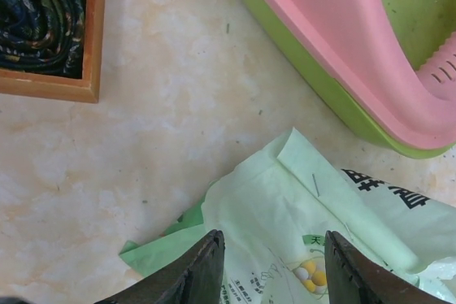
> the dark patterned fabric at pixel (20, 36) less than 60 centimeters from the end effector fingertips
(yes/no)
yes
